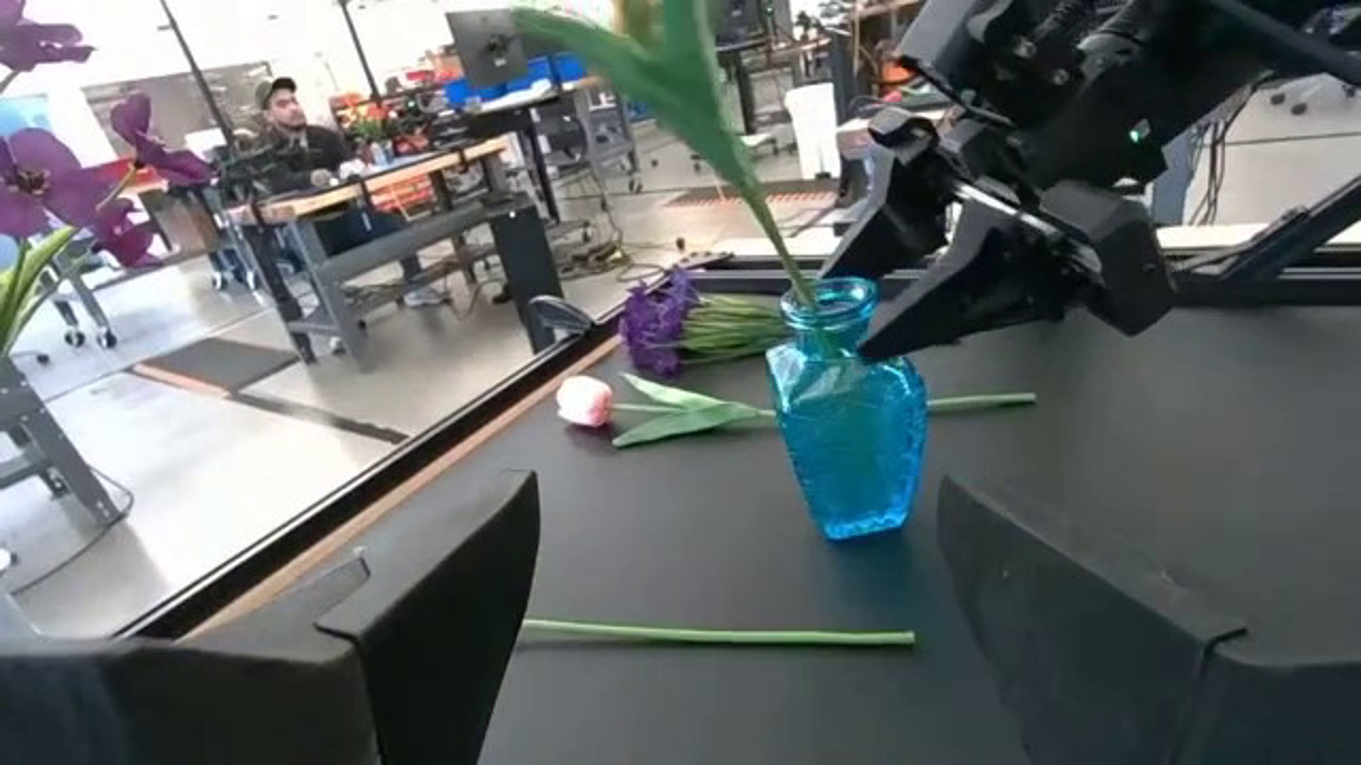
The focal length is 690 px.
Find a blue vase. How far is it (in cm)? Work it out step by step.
Pixel: (847, 402)
Opposite edges: (780, 430), (924, 383)
Size in the image = sqrt((924 - 780)^2 + (430 - 383)^2) = 151 px
Physical size: about 6.8 cm
Depth = focal length * physical size / size in the image = 690 * 6.8 / 151 = 31.1 cm
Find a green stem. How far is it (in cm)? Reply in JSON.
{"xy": [575, 627], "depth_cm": 34.3}
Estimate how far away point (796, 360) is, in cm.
31.9
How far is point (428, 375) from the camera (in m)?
3.371
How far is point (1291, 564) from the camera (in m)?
0.287
